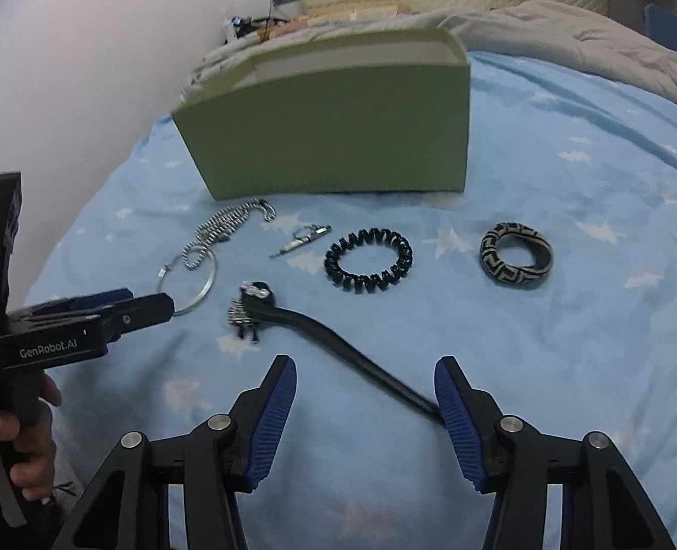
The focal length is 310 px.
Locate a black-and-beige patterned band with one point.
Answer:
(516, 256)

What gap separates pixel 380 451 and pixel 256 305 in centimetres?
11.0

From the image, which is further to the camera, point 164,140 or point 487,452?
point 164,140

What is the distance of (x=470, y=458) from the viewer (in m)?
0.070

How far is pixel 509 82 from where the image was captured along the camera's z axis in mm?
376

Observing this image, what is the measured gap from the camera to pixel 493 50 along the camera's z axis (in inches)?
19.82

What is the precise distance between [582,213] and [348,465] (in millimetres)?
243

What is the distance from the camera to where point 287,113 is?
213 mm

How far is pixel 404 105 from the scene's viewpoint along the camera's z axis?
0.189m

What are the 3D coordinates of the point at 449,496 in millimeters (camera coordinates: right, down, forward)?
(46, 96, 104)

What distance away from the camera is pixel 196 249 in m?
0.260

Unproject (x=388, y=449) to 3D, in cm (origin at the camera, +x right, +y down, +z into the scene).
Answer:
(2.2, 7.9, 12.5)

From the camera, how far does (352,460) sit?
0.409 ft

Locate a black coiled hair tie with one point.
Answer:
(368, 262)

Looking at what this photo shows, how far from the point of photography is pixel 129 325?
0.485ft

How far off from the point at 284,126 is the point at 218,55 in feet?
5.170

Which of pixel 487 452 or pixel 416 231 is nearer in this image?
pixel 487 452

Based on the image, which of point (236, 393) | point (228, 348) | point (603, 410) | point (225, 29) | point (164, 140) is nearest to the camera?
point (603, 410)

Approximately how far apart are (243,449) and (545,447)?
0.080m

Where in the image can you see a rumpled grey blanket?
(593,39)
